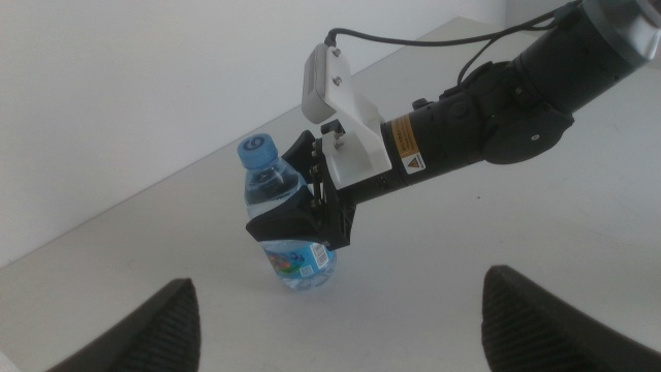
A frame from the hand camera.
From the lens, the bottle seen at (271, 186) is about 39.6cm away.
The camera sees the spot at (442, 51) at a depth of 83.9cm.
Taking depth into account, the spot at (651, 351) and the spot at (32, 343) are 56.9cm apart.
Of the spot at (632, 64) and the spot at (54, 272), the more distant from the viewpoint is the spot at (54, 272).
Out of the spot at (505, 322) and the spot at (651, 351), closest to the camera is the spot at (651, 351).
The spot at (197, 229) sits 58.5cm from the camera.
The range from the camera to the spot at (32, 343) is 49.1cm.
